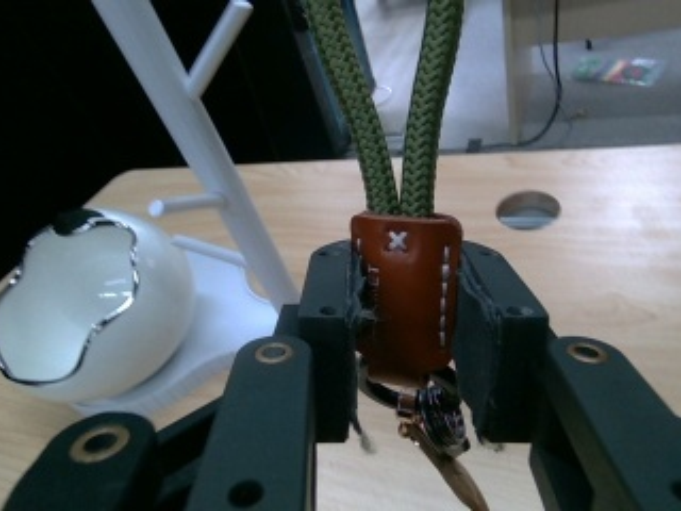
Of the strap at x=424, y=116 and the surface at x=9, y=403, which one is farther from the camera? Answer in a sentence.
Between the surface at x=9, y=403 and the strap at x=424, y=116, the greater distance from the camera belongs to the surface at x=9, y=403.

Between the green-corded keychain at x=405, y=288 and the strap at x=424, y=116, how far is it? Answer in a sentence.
Taking depth into account, the strap at x=424, y=116 and the green-corded keychain at x=405, y=288 are 3.5cm apart.

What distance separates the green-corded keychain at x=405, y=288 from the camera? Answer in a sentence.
From the viewpoint of this photo, the green-corded keychain at x=405, y=288 is 9.3cm away.

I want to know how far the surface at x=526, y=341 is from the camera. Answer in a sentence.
In this image, the depth of the surface at x=526, y=341 is roughly 7.3cm.

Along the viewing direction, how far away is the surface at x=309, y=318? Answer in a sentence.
Seen from the camera, the surface at x=309, y=318 lies at a depth of 7.5cm.

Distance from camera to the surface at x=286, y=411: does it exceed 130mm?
no

